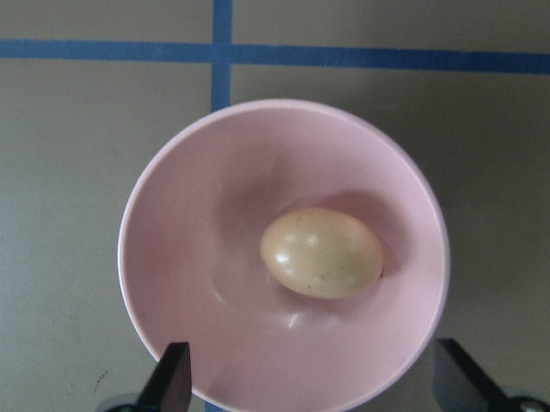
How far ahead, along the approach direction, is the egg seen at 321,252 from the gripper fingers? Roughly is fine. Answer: 2 cm
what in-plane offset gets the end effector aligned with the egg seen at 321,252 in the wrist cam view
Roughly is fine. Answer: 1 cm right; 4 cm up
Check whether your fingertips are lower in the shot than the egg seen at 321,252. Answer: yes
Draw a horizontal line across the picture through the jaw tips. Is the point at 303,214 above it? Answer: yes
